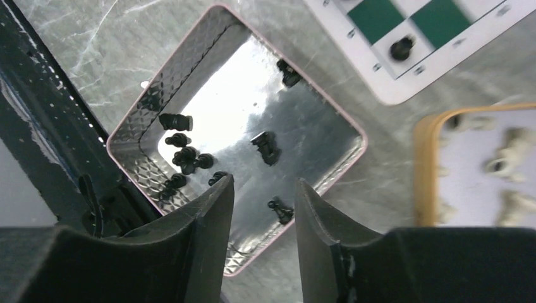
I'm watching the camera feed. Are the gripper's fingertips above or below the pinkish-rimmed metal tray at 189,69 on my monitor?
below
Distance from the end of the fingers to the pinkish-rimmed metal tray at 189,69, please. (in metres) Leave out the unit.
0.175
